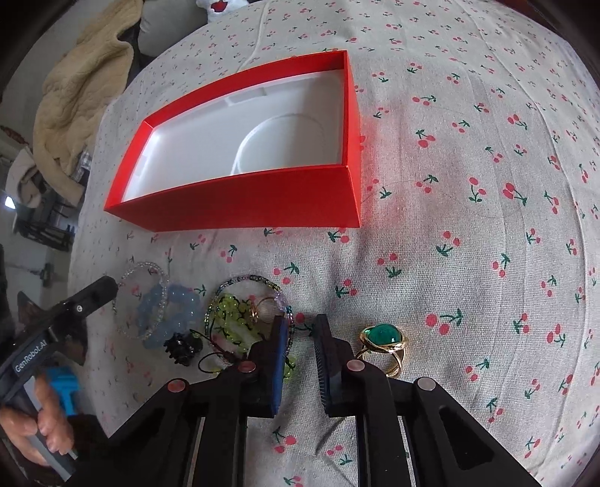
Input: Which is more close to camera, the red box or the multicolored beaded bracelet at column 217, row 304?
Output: the red box
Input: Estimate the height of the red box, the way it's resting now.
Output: ~53 millimeters
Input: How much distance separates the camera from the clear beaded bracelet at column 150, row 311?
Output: ~160 millimeters
